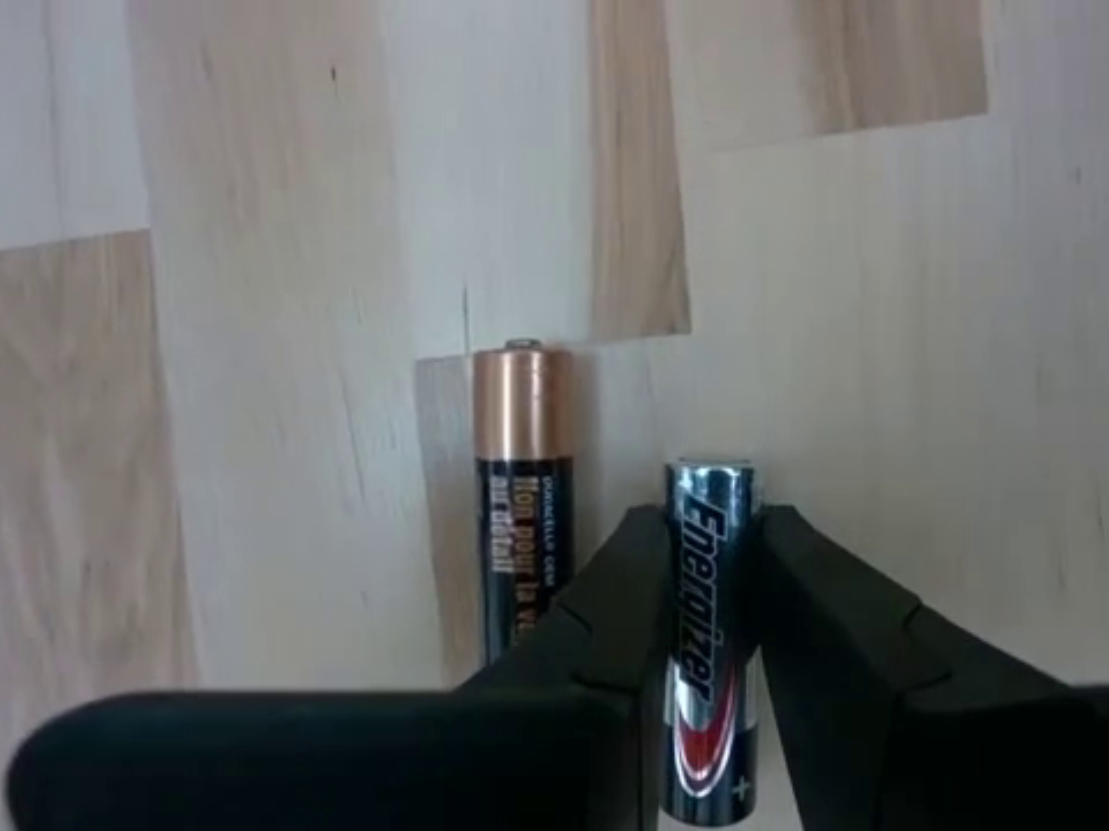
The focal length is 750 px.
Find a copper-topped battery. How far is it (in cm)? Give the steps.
Position in the image: (523, 372)
Endpoints: (523, 340), (523, 458)
Span in pixels = 458 - 340 = 118 px
Physical span ≈ 1.5 cm
Depth = focal length · physical span / span in pixels = 750 · 1.5 / 118 = 9.5 cm
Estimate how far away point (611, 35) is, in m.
0.098
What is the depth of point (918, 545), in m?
0.098
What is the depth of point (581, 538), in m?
0.104
